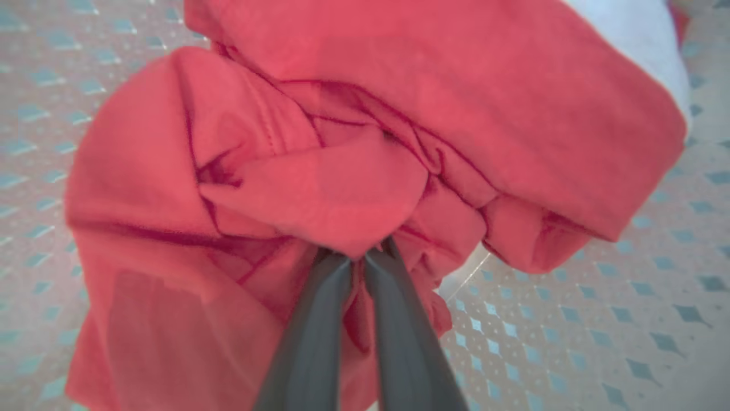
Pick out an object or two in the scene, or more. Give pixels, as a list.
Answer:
- red clothing [342, 142]
- perforated basket floor [570, 319]

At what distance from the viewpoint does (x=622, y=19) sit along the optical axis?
180 mm

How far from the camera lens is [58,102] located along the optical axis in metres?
0.106

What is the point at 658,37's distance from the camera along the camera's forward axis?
0.183 m

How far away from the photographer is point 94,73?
98 millimetres

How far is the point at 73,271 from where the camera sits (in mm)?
126
